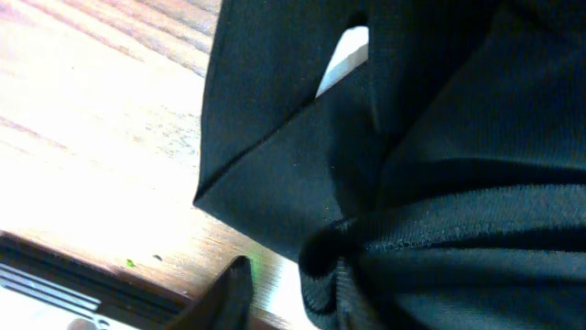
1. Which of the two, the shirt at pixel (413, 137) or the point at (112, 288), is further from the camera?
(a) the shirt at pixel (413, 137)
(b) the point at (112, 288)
b
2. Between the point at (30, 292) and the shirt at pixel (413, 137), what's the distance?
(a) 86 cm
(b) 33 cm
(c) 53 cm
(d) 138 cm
b
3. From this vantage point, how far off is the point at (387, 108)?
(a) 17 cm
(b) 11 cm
b
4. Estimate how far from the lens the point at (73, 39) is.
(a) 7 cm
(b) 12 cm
b
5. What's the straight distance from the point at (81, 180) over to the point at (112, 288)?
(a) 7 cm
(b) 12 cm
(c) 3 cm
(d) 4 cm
b
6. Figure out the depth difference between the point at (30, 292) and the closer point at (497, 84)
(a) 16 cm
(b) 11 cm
a
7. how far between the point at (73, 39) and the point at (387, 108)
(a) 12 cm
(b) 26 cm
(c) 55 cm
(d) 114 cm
a
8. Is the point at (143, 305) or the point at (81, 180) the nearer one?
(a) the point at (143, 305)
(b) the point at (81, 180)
b
